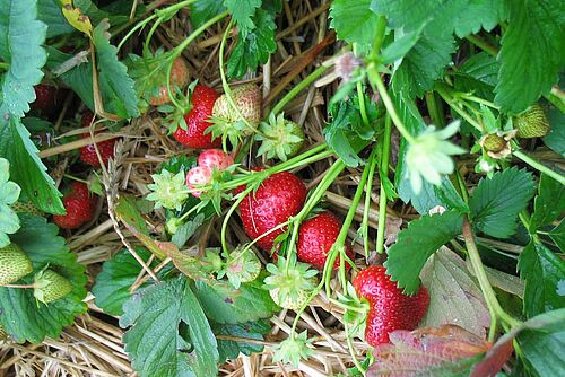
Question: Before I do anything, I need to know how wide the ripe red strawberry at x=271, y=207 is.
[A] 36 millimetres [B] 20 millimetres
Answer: [A] 36 millimetres

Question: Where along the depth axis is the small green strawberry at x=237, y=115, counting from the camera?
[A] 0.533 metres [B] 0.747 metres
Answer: [A] 0.533 metres

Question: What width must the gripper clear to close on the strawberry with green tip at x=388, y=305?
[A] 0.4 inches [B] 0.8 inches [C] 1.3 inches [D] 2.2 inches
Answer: [C] 1.3 inches

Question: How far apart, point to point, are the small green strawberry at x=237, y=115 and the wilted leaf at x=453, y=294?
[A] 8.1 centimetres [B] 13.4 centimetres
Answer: [B] 13.4 centimetres

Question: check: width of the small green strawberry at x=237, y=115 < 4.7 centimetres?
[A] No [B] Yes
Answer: [B] Yes

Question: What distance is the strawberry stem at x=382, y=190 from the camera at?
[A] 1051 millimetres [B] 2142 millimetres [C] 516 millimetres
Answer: [C] 516 millimetres

